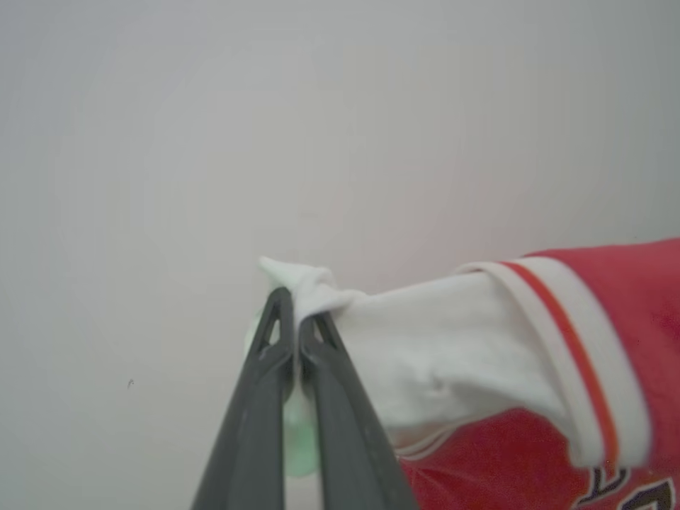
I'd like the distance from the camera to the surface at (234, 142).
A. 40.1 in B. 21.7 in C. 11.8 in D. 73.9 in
C.

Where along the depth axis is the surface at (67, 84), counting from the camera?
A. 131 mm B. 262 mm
B.

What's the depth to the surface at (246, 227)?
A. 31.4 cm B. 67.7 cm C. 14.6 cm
A.

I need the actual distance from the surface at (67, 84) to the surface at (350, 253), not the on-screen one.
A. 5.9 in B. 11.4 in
B.

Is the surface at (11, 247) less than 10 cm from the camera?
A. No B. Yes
A.

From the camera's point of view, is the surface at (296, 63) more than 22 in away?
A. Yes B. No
B.

